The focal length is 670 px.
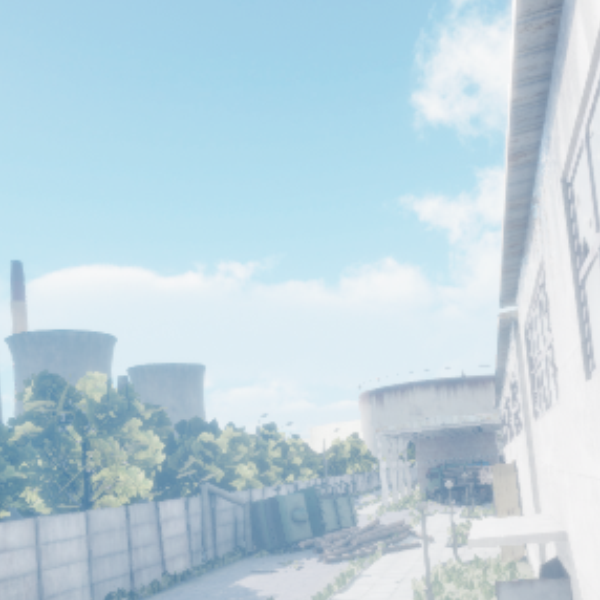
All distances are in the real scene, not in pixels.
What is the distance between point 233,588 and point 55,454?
1088 cm

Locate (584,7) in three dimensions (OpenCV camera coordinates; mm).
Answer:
(2081, -2066, 5013)

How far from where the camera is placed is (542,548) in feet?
54.5

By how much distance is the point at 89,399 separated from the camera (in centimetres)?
3192

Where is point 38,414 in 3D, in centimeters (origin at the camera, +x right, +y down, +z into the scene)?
(-1190, 564, 3292)

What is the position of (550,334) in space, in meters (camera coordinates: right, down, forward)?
(3.75, 0.54, 9.61)

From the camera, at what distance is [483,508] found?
51351mm

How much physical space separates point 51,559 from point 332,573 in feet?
35.5

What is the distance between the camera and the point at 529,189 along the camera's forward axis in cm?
956

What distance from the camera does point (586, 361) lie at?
6.35 meters

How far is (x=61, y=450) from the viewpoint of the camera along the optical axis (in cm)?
3182

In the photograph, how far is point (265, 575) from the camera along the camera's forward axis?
28912 mm

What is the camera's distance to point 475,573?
2172 cm

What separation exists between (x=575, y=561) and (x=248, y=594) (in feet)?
61.3

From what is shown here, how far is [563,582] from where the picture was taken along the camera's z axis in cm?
939

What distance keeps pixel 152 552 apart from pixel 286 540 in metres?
8.87

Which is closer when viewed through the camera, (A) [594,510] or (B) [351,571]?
(A) [594,510]

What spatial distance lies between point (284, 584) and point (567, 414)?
21011mm

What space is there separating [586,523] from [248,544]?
109 feet
